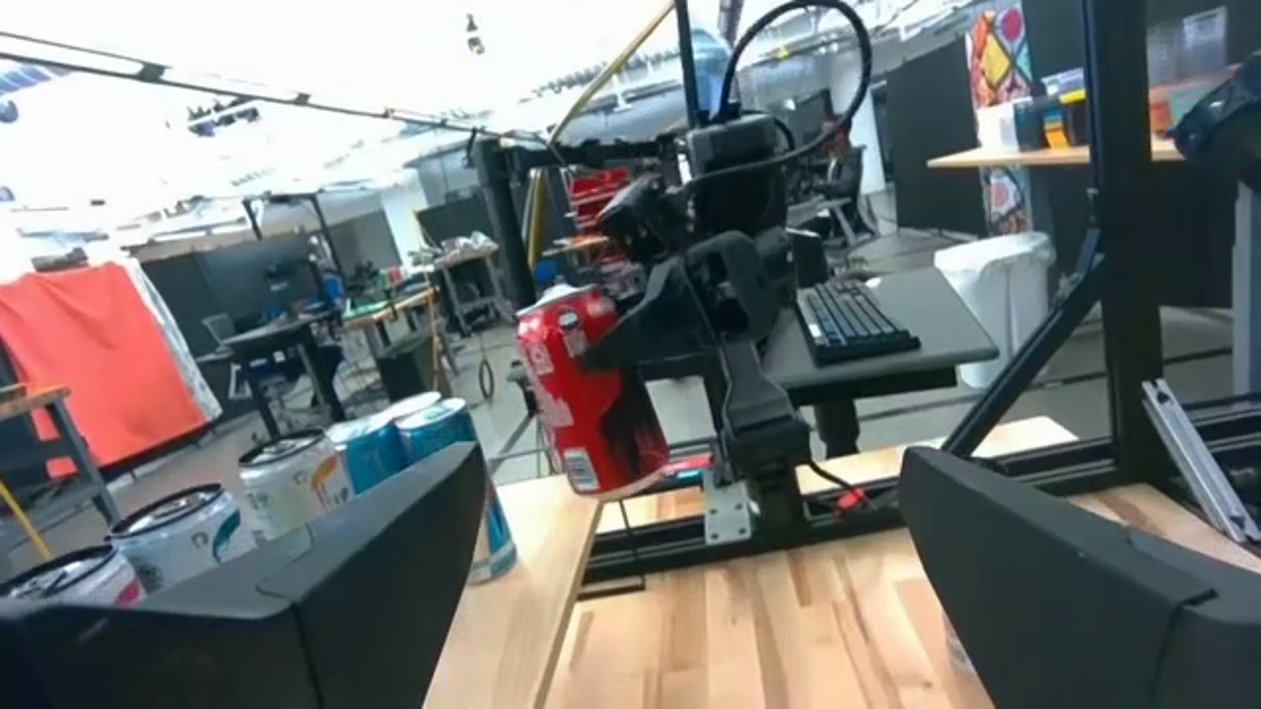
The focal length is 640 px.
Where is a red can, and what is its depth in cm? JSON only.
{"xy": [611, 451], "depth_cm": 37.6}
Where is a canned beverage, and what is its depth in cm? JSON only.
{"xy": [296, 479], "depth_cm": 39.0}
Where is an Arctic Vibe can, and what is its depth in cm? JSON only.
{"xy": [89, 578], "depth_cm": 28.1}
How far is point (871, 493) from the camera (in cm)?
70.2
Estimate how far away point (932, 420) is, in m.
2.34
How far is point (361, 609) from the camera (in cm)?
6.8
